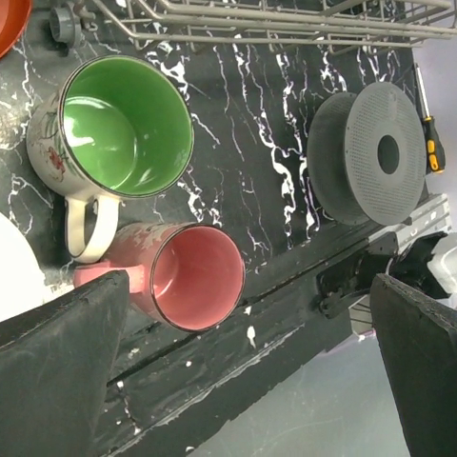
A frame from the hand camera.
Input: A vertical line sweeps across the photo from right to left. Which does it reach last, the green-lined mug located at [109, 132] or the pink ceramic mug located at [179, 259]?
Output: the green-lined mug
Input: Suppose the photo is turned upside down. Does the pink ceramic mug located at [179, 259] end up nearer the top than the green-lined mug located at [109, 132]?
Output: yes
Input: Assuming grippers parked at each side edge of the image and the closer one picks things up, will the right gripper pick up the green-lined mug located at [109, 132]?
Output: no
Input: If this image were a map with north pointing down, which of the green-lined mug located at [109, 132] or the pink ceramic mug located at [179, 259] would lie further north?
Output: the pink ceramic mug
